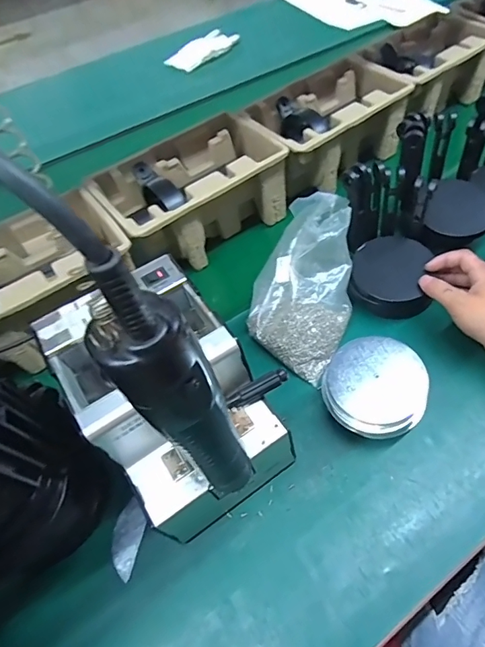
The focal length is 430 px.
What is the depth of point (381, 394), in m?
0.406
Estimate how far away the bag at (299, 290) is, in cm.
47.3
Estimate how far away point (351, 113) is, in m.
0.603
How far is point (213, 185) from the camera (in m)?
0.526
